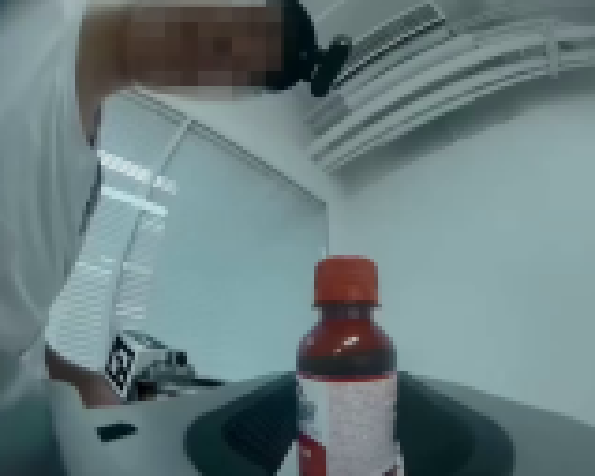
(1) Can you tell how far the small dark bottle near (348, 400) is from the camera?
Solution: 2.3 inches.
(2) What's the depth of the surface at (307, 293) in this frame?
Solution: 44.0 inches.
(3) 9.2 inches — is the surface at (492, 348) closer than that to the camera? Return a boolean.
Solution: False
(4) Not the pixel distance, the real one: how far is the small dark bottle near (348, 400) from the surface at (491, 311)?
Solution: 45.3 inches.
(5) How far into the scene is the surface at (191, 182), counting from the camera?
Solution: 36.7 inches.
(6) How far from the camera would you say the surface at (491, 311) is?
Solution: 25.9 inches.
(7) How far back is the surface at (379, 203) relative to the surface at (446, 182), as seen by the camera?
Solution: 15.3 inches.
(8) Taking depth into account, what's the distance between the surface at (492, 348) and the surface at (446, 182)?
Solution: 42.2 inches.
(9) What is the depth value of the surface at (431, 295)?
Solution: 37.4 inches.
